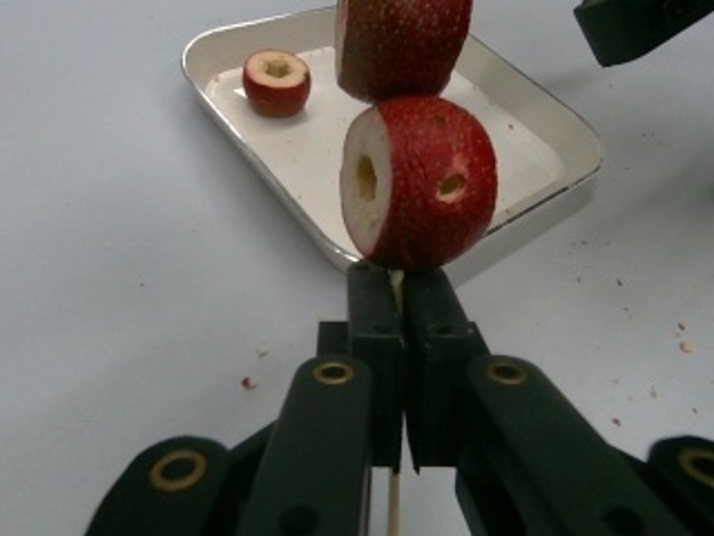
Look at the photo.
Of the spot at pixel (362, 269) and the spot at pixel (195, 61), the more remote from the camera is the spot at pixel (195, 61).
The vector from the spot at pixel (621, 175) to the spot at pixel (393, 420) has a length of twenty-two centimetres.
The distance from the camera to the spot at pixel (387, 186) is eight centimetres.
